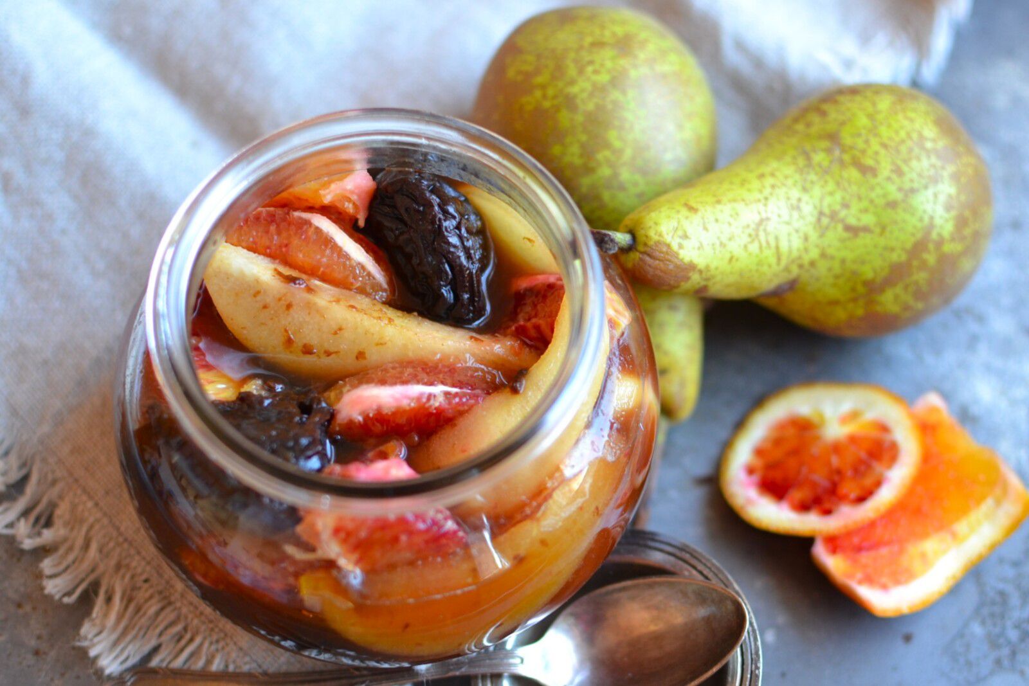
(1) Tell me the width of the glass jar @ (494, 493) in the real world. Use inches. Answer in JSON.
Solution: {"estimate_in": 4}
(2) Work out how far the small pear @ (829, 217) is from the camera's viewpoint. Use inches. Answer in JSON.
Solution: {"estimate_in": 15}
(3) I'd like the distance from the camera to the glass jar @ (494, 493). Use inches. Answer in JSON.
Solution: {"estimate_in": 11}
